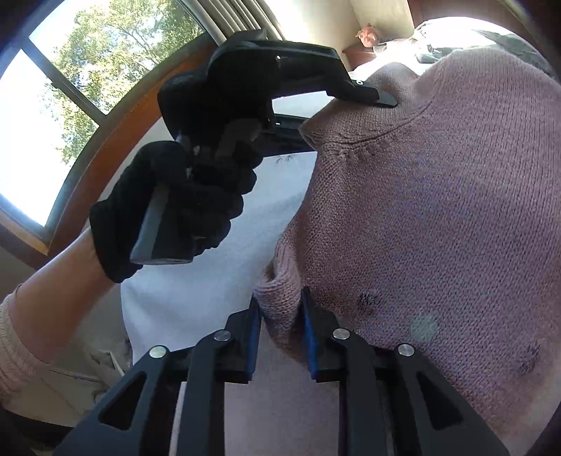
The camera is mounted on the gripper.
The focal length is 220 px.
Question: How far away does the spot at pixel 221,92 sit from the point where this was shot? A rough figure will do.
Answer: ~0.10 metres.

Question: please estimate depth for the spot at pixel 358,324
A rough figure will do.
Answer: ~0.10 metres.

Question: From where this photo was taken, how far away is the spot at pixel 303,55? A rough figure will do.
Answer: ~0.10 metres.

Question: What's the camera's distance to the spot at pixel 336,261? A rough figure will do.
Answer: ~0.12 metres.

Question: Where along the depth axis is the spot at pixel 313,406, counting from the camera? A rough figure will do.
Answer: ~0.11 metres.

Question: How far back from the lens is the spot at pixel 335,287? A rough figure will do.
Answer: ~0.12 metres.

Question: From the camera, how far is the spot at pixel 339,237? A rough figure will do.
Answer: ~0.12 metres.

